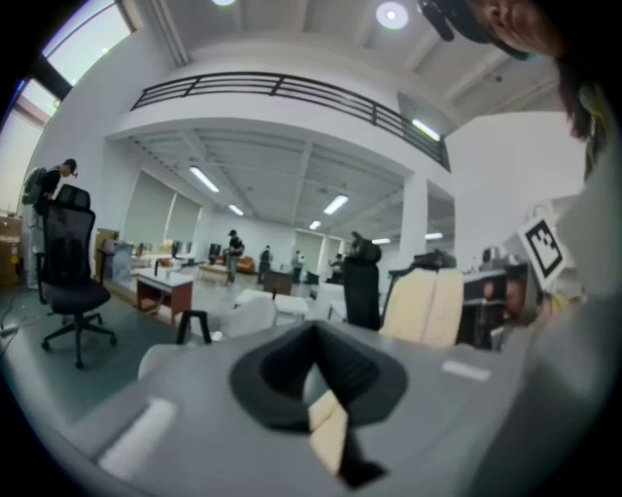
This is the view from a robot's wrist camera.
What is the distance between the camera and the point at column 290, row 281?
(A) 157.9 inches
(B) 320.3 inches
(A) 157.9 inches
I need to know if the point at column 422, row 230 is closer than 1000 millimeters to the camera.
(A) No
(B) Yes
(A) No
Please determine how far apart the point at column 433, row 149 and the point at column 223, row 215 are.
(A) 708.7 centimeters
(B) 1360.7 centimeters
(A) 708.7 centimeters
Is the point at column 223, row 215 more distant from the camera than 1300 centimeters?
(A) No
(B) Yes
(A) No
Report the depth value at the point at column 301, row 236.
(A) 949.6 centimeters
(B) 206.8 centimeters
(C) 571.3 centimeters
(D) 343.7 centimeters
(C) 571.3 centimeters
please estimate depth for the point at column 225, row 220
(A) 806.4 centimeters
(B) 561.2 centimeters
(B) 561.2 centimeters
